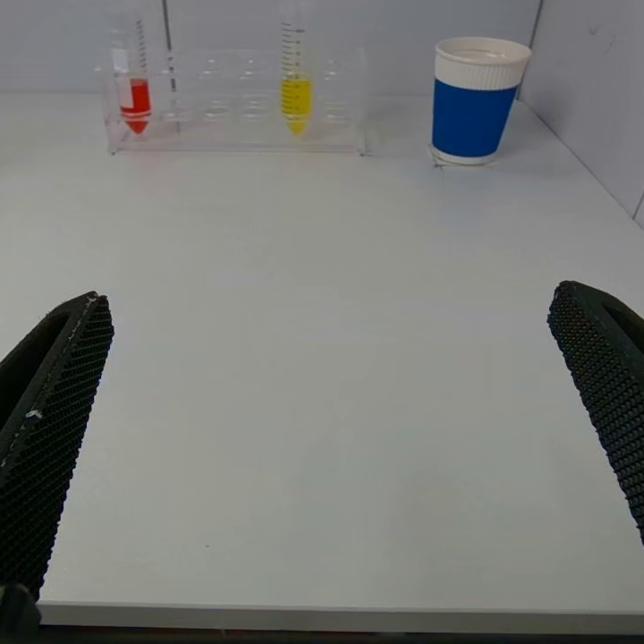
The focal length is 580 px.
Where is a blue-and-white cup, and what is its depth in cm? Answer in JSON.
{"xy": [482, 63], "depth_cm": 45.5}
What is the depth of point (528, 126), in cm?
59.9
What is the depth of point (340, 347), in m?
0.327
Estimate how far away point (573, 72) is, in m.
0.546
